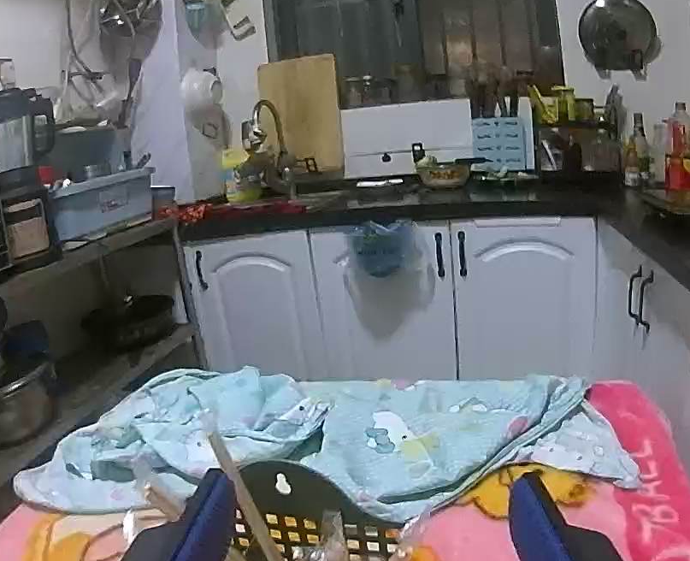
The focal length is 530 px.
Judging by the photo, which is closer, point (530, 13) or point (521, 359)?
point (521, 359)

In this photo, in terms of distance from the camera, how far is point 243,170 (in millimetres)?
1996

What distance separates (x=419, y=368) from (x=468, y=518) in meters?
1.113

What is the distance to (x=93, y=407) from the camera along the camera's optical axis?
46.50 inches

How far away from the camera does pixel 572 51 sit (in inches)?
66.01

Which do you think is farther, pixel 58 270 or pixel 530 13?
pixel 530 13

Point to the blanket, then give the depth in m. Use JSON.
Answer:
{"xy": [677, 542], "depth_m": 0.358}

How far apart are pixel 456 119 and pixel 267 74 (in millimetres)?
755

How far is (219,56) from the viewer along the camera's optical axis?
201.6 centimetres

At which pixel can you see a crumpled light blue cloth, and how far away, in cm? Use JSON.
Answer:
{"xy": [344, 430], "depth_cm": 59.1}

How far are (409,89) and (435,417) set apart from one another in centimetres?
160.8

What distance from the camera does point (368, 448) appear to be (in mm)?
566

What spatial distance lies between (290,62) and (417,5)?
1.830ft

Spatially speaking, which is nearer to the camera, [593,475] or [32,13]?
[593,475]

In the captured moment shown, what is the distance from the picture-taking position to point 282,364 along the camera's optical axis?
5.503 feet

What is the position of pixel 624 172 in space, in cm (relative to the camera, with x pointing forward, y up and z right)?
(159.8, 39.9, 94.6)

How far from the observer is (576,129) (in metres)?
1.663

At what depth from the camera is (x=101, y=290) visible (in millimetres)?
1734

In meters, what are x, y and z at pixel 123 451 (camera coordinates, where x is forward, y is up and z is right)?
(0.592, -0.205, -0.281)
